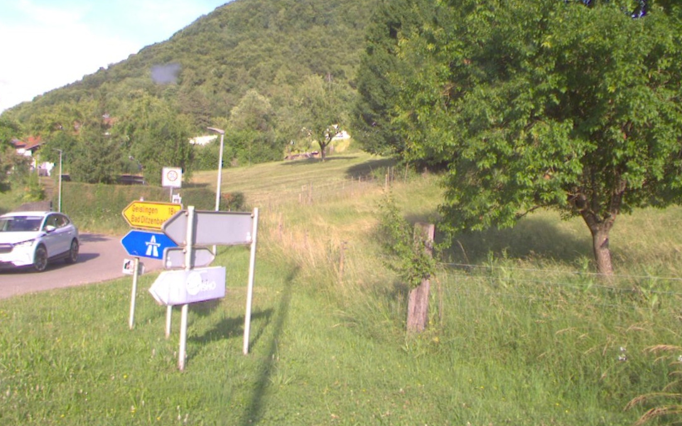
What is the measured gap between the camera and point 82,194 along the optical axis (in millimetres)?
38385

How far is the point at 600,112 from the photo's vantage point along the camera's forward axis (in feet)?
32.3

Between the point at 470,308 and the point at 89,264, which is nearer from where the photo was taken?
the point at 470,308

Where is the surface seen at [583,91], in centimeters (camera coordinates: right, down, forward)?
(412, -199, 1062)

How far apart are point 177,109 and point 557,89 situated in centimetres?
3821

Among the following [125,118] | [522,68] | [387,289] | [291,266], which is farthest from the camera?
[125,118]

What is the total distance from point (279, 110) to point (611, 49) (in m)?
56.1

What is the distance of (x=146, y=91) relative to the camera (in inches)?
2517

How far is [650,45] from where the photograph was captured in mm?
8207

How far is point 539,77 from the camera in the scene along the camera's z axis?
9.03m

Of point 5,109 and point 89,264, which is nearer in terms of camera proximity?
point 89,264

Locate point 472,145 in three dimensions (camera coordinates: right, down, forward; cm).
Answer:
(201, -100, 950)

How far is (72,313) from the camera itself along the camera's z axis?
8.63m

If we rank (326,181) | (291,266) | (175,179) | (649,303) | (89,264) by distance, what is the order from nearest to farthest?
(649,303) < (291,266) < (89,264) < (175,179) < (326,181)

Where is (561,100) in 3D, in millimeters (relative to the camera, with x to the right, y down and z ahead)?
(3238, -1596, 9178)

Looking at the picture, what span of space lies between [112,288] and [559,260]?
896 cm

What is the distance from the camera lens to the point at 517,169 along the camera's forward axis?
10697mm

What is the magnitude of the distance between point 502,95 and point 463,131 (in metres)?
1.02

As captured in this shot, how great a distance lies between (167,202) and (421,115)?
22386 mm

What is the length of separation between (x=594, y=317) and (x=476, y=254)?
22.2 ft

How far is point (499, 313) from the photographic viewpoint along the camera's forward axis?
331 inches

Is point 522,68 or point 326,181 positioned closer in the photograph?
point 522,68

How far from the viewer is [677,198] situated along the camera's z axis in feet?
37.5
